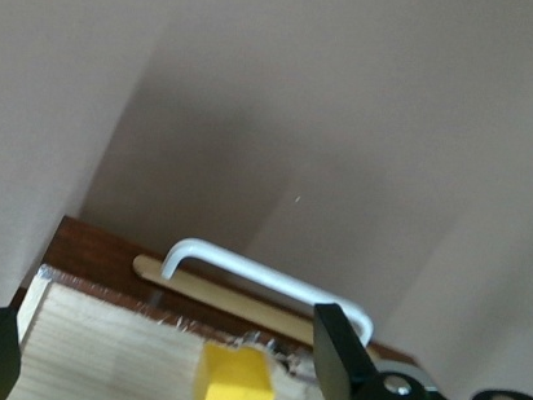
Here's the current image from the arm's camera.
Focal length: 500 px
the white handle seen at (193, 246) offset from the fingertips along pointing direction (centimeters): 17.9
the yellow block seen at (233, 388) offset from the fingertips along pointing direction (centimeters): 17.0
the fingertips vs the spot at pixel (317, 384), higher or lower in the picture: higher
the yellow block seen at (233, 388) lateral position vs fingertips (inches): right by 1.4
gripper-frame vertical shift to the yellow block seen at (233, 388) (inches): down by 5.6
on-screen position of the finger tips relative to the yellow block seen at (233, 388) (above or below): above
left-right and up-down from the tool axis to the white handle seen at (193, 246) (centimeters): right by 0.7 and down by 4.1
